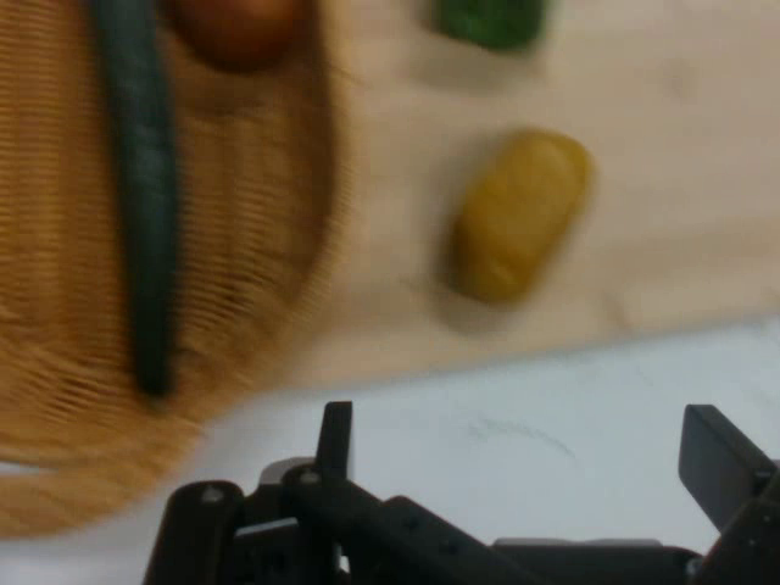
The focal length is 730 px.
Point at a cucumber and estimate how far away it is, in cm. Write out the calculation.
Location: (123, 23)
Edges: (119, 198), (178, 191)
Apparent size = sqrt((178 - 119)**2 + (198 - 191)**2) = 59 px
Physical size ~ 2.9 cm
Depth = focal length * physical size / apparent size = 730 * 2.9 / 59 = 35.9 cm
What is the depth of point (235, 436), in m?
0.377
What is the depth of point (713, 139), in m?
0.399
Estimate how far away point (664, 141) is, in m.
0.400
